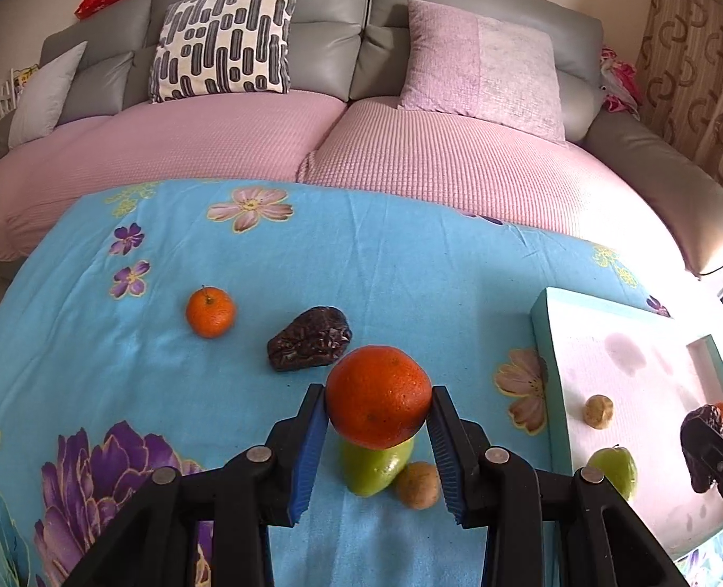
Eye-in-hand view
> what is distance of the spot at <551, 190> to the camera
16 inches.
> So how far away from us is the spot at <171, 338> in this picture?
8 inches.
> Which one is more in the foreground, the spot at <273, 171> or the spot at <504, 424>?
The spot at <504, 424>.
> Is it the spot at <178, 379> or the spot at <345, 453> that's farther from the camera?
The spot at <178, 379>.
